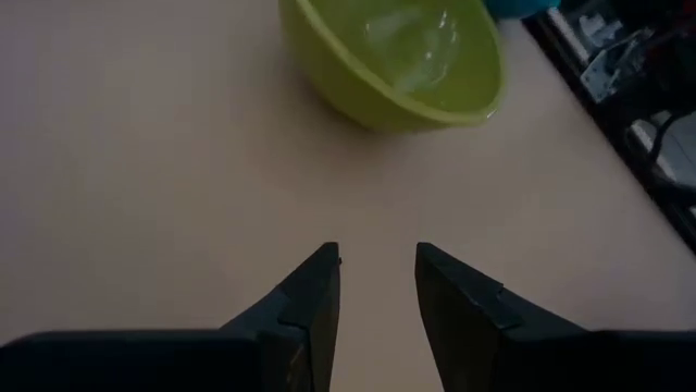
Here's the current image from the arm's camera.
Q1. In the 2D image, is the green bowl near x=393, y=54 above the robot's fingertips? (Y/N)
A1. Y.

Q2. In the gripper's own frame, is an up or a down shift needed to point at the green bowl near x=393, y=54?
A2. It's up.

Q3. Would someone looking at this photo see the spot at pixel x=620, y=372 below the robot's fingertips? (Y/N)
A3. Y.

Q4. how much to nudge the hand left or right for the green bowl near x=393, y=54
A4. 2.5 centimetres to the right, roughly.

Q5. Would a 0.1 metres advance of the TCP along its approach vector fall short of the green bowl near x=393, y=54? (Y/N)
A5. Y

